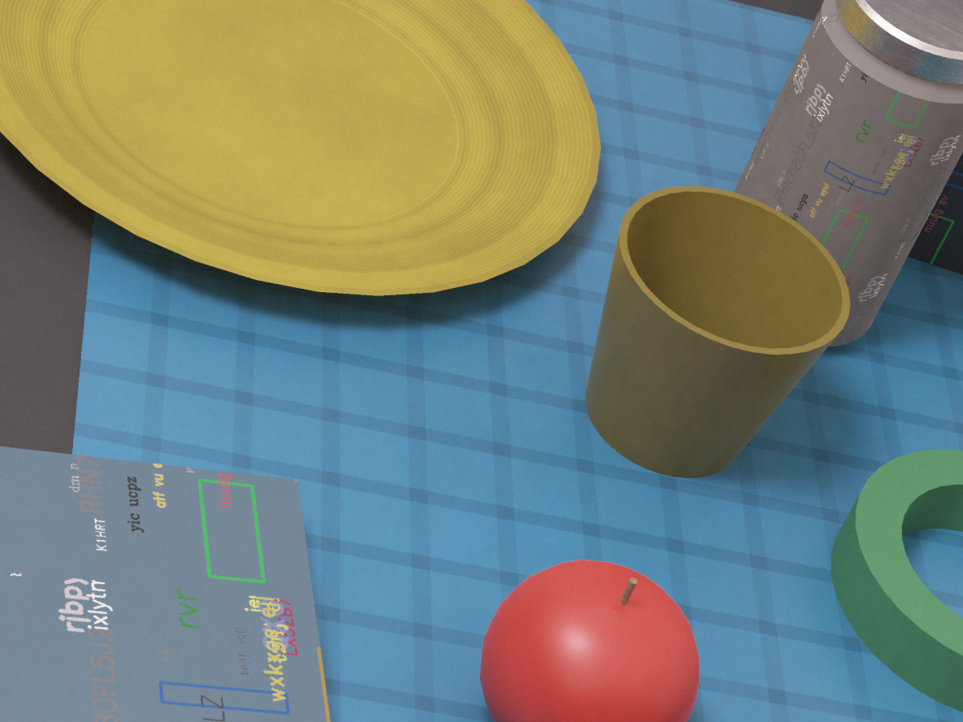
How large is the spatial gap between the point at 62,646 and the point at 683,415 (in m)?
0.259

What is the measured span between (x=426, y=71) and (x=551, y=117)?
0.057m

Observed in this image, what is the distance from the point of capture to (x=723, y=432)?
1096mm

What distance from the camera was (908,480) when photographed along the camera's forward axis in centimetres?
111.6

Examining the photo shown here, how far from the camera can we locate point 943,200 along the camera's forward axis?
123.7 cm

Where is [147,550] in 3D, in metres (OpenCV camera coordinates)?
(-0.107, 0.061, 0.976)

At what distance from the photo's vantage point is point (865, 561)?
107.7 centimetres

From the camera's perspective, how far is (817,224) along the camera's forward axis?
1148 mm

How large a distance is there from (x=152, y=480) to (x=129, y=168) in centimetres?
17.6

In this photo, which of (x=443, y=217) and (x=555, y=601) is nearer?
(x=555, y=601)

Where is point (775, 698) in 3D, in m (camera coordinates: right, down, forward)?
(0.101, 0.116, 1.048)

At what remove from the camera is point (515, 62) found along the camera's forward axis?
124.9cm

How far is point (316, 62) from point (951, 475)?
30.5cm

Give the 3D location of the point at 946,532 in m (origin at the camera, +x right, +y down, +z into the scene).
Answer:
(0.173, 0.064, 1.139)

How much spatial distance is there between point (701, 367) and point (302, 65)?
0.246 metres

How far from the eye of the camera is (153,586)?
96.6 centimetres

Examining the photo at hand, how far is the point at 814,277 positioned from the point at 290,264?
0.191 meters

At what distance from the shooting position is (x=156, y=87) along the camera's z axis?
1181 millimetres

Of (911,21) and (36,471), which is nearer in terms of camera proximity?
(36,471)

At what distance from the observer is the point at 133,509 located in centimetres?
98.7
